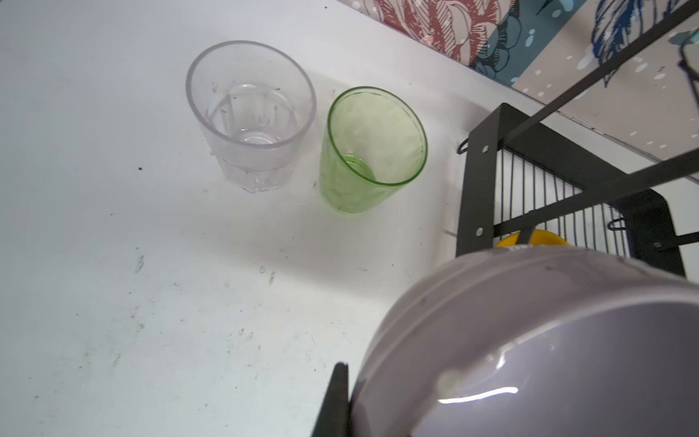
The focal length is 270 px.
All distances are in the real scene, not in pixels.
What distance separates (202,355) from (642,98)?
725 millimetres

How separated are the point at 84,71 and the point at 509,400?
0.386m

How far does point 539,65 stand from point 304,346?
529 millimetres

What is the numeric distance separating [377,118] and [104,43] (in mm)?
264

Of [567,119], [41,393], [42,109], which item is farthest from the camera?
[567,119]

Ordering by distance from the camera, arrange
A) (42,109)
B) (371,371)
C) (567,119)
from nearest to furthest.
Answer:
1. (371,371)
2. (42,109)
3. (567,119)

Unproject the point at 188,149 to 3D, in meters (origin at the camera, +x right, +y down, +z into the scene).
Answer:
(-0.147, -0.059, 0.253)

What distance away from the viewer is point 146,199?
0.756ft

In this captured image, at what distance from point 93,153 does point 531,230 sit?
35.9 cm

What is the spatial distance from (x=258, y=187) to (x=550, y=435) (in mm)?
239

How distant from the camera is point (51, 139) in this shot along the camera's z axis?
0.735 feet

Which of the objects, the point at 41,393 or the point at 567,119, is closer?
the point at 41,393

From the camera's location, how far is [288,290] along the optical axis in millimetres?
241

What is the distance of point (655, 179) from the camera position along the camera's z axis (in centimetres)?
14.0

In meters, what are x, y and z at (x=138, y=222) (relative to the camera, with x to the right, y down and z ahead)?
(-0.170, 0.003, 0.223)

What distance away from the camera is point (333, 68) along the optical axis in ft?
1.103

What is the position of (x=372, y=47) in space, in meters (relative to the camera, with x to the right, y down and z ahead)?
(0.032, -0.218, 0.369)

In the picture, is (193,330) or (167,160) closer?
(193,330)

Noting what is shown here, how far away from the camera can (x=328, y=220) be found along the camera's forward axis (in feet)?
0.893

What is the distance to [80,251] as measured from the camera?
0.207 metres

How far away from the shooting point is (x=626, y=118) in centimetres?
48.5

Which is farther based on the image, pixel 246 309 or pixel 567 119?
pixel 567 119

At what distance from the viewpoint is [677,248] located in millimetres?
321
